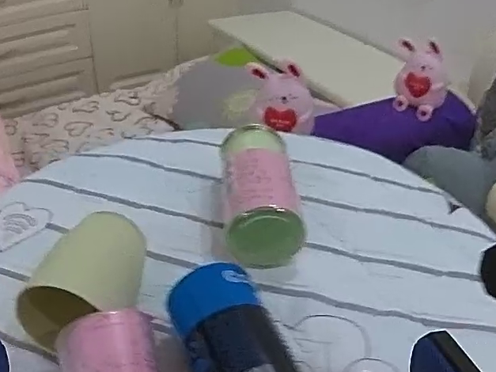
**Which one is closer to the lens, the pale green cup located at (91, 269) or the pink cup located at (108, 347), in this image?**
the pink cup

